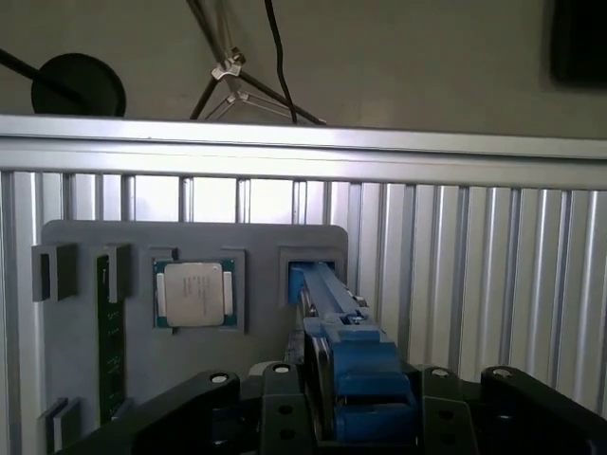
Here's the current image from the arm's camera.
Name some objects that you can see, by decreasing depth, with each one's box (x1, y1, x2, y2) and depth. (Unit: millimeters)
black round stand base: [31, 53, 126, 117], 1024 mm
metal tripod stand: [187, 0, 325, 125], 743 mm
gray plastic tray: [32, 221, 348, 434], 260 mm
green memory module: [97, 256, 126, 425], 242 mm

